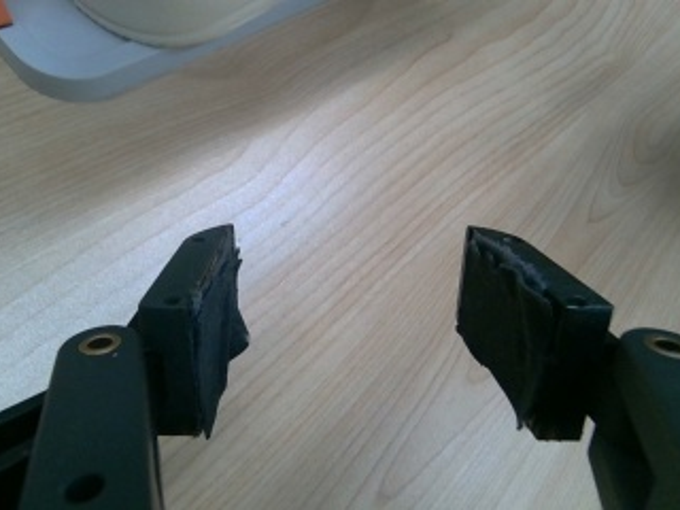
Question: depth of the surface at 678,224
Round it.
Answer: Roughly 12 inches.

Question: Which one's further back, the surface at 302,302 or the surface at 449,226?
Answer: The surface at 449,226.

Question: Out of the surface at 349,228 and the surface at 598,75, which one is the farther away?
Answer: The surface at 598,75.

Question: Estimate how far from the lens the surface at 521,449 is. Round it.
Answer: Roughly 7 inches.

Question: What's the distance to the surface at 379,236 from the camera position? Round it.
Answer: Roughly 8 inches.

Question: Using depth, how far is the surface at 349,228 from the surface at 678,224? Round it.
Answer: Roughly 9 inches.

